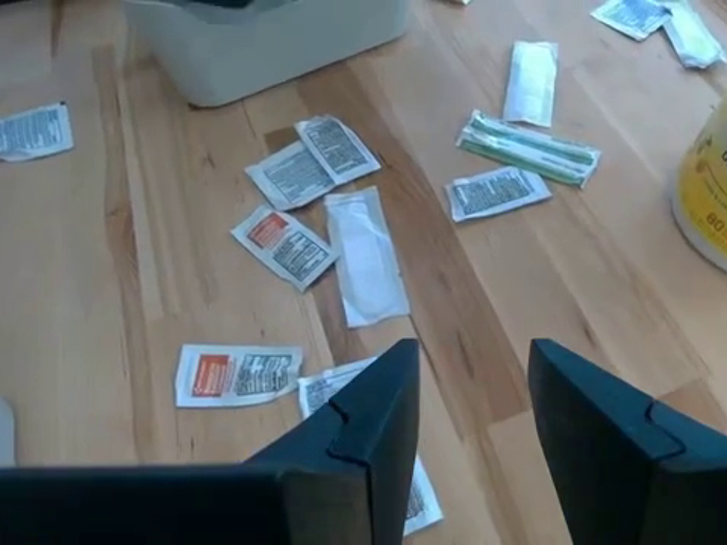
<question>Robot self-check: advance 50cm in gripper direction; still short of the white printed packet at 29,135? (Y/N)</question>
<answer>N</answer>
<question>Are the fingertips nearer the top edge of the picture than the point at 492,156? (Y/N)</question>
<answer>N</answer>
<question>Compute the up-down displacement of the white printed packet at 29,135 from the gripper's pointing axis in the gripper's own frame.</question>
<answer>2.7cm up</answer>
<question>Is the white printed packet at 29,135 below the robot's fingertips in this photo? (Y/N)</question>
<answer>N</answer>
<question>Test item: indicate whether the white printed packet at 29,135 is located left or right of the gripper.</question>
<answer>Left</answer>
